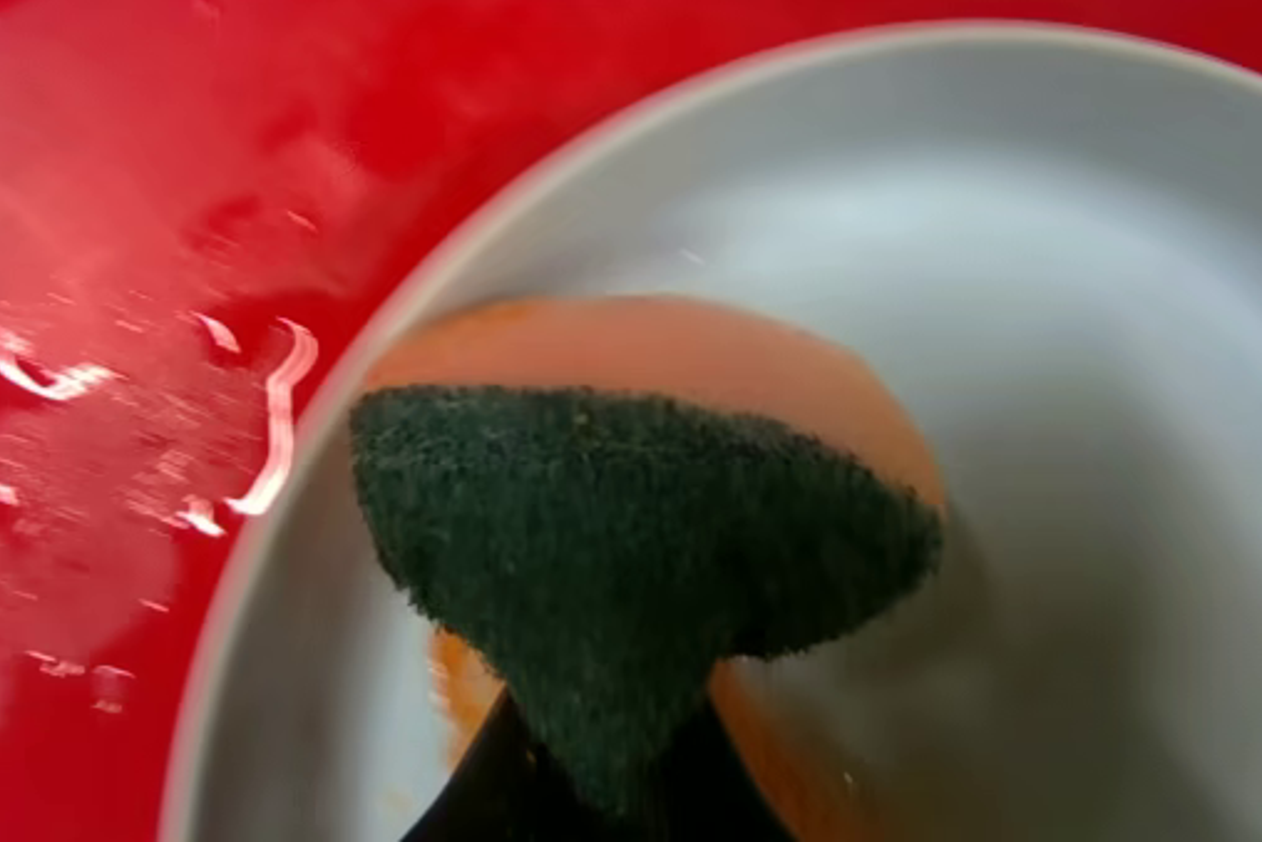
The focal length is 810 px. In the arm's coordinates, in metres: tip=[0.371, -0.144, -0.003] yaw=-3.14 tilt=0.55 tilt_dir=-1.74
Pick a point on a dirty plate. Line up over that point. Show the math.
Dirty plate: pixel (1079, 222)
Where the gripper would land: (599, 683)
Error right in the picture ≈ 0.064 m
Error up in the picture ≈ 0.059 m
Picture right, in the arm's axes = (cos(yaw), sin(yaw)) = (cos(-3.14), sin(-3.14)) = (-1.000, -0.002)
Picture up, in the arm's axes = (-sin(yaw), cos(yaw)) = (0.002, -1.000)
Move = error right × picture right + error up × picture up = 0.064 × (-1.000, -0.002) + 0.059 × (0.002, -1.000) = (-0.064, -0.059) m
Target = tip + move = (0.371, -0.144) + (-0.064, -0.059) = (0.307, -0.203) m
Distance to move = √((-0.064)² + (-0.059)²) = 0.087 m
Lined up to begin with (within 0.02 m)? 0.087 ≥ 0.02, so no
